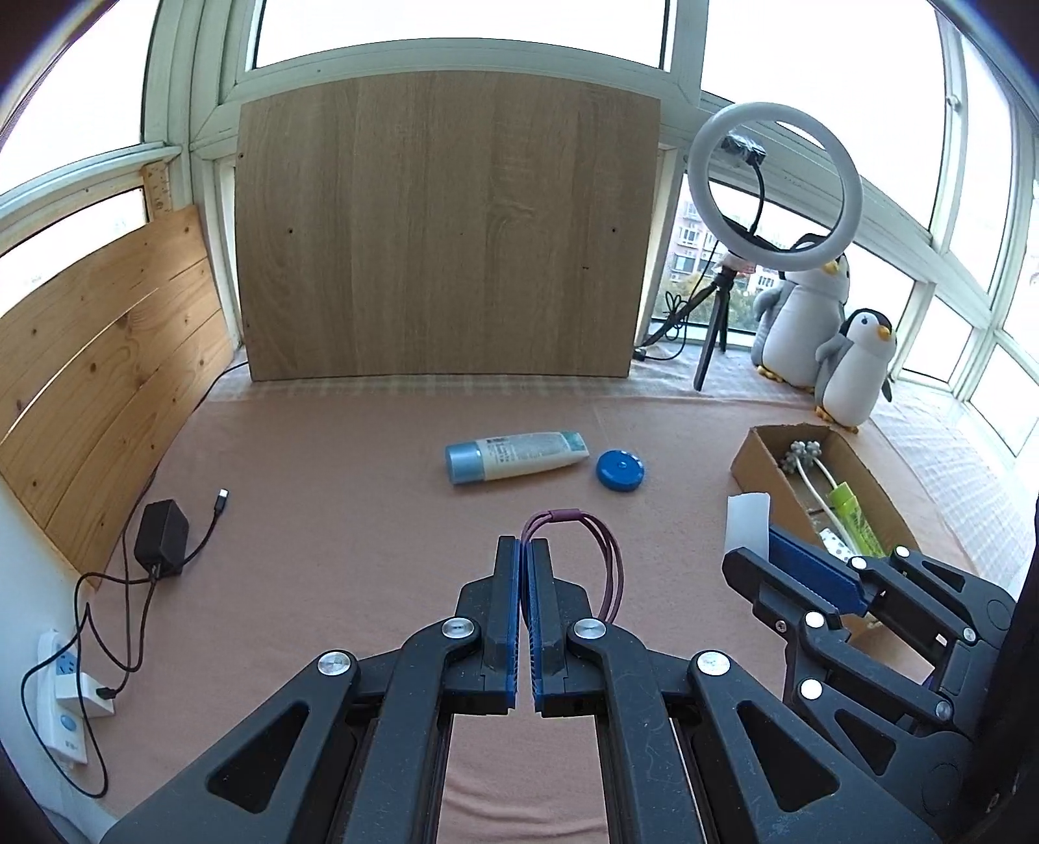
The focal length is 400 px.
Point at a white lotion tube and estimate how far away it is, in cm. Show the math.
Position in the image: (492, 458)
Edges: (447, 464), (586, 445)
Apparent size = √((586 - 447)² + (464 - 445)²) = 140 px
Actual size ≈ 14.1 cm
Depth = focal length × actual size / apparent size = 400 × 14.1 / 140 = 40.3 cm
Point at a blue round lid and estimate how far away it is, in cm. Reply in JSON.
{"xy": [618, 470], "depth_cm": 39.0}
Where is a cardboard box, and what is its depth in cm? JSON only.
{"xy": [755, 467], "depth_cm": 37.1}
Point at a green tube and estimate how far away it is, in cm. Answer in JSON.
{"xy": [845, 505], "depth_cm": 31.3}
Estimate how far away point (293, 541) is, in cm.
30.3
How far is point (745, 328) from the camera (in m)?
0.688
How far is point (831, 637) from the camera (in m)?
0.085
